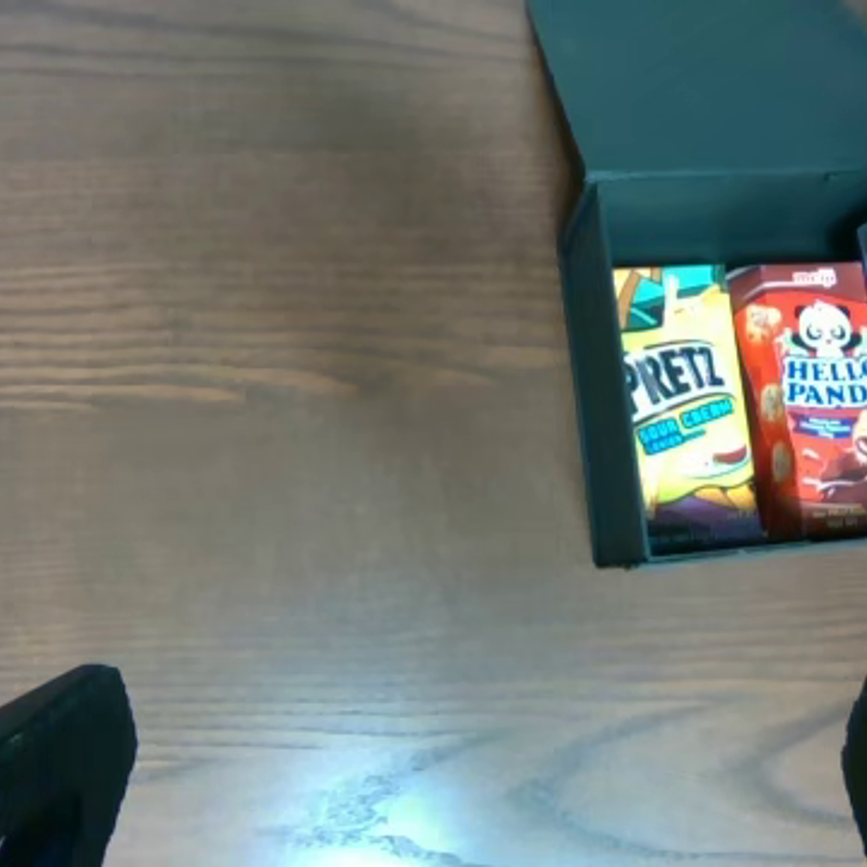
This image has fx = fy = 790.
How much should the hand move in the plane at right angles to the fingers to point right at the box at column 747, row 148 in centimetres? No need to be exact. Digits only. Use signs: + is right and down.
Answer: [+13, -3]
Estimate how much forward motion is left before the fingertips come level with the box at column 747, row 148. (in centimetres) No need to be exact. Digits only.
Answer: 34
